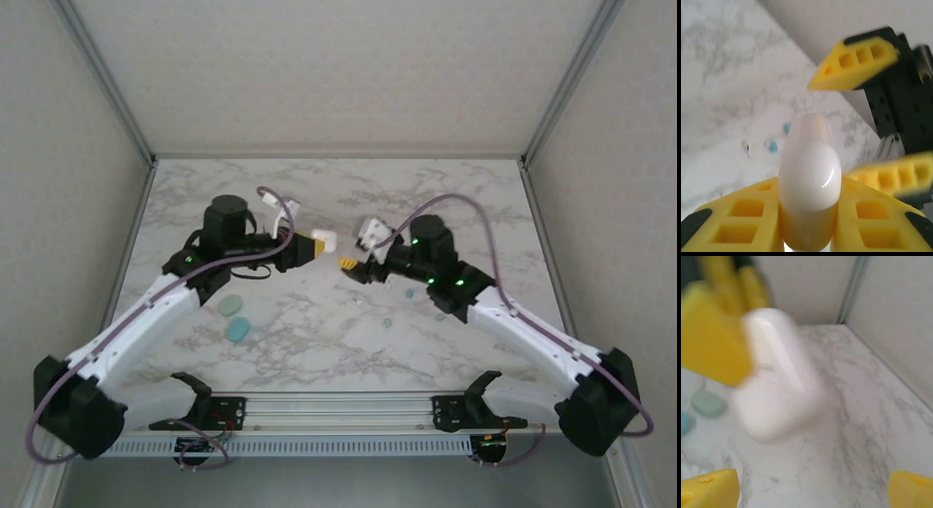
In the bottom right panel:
- How far is the green case at (706, 404) from where the picture was taken? Round it. Say it as you would aloud.
- forty centimetres
- Jaw opening for the green case at (706, 404)? Round it. Say it as you would aloud.
- four centimetres
- How long is the green case at (706, 404) please? Round it. Say it as you would aloud.
- six centimetres
